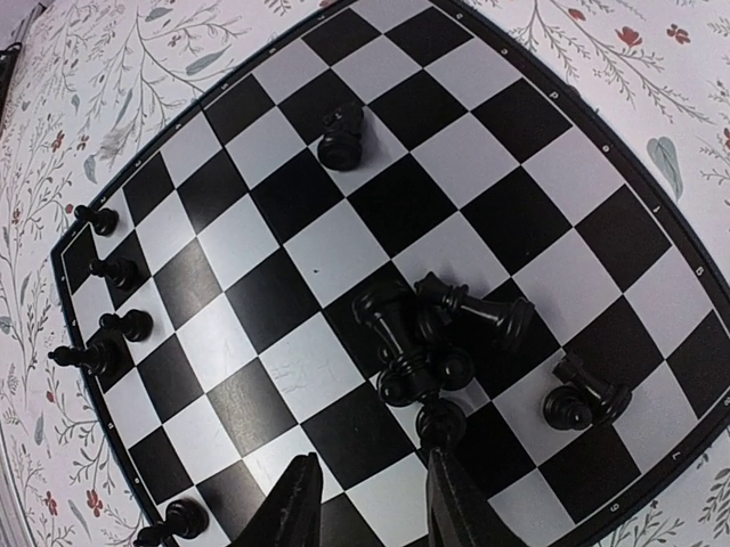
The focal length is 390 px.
- sensor-to-point x=250, y=131 distance: 17.1 centimetres.
- point-to-point distance point x=276, y=309–point x=92, y=182: 18.3 centimetres.
- distance from camera to point x=45, y=253: 21.9 centimetres.
- camera depth of point x=92, y=182: 21.7 centimetres.
- dist point x=250, y=131 to point x=361, y=414: 13.4 centimetres.
- point x=537, y=450 distance from lens: 12.0 centimetres.
- point x=656, y=236 depth estimate: 12.2 centimetres.
- depth of point x=276, y=309: 15.0 centimetres.
